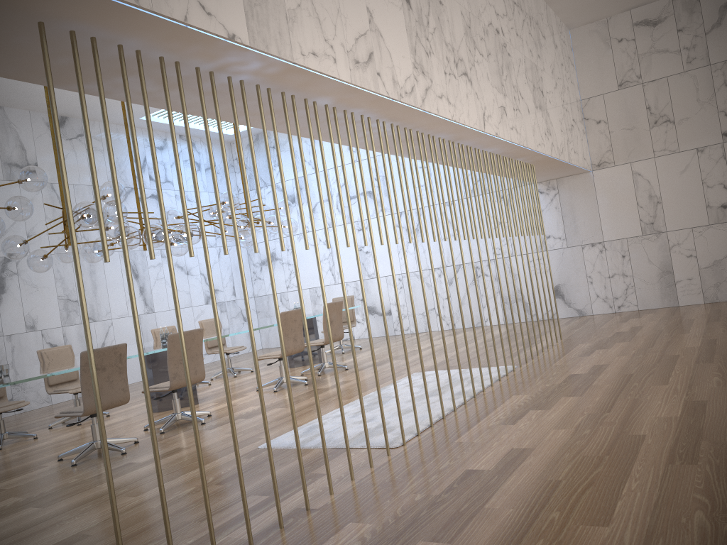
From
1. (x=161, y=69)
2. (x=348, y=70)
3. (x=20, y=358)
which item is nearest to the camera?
(x=161, y=69)

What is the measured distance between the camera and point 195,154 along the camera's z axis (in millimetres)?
14031

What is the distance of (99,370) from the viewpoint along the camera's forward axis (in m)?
5.74

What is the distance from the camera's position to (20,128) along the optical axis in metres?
10.6

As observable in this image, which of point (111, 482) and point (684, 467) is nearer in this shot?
point (111, 482)

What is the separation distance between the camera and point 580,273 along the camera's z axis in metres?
11.2

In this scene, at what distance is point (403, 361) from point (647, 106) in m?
5.95

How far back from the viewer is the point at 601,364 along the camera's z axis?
6.45m

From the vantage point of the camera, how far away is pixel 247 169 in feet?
48.8

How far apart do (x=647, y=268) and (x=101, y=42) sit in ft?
32.2

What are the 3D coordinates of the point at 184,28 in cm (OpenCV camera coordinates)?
(-82, -113, 291)

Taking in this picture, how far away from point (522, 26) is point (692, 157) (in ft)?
13.2

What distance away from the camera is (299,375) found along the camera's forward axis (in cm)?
928

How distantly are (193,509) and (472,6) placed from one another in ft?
17.7

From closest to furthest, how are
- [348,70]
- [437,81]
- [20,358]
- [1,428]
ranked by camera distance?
1. [348,70]
2. [437,81]
3. [1,428]
4. [20,358]

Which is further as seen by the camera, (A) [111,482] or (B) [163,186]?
(B) [163,186]

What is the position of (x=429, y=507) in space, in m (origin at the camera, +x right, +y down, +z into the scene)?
(0.34, 1.23, 3.29)

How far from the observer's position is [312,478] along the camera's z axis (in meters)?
4.10

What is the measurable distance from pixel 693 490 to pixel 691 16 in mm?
9452

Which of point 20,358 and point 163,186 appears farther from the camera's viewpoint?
point 163,186

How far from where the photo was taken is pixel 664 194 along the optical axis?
1041 cm

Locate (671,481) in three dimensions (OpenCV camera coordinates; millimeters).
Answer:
(1532, 1038, 3126)

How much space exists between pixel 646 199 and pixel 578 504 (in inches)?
343
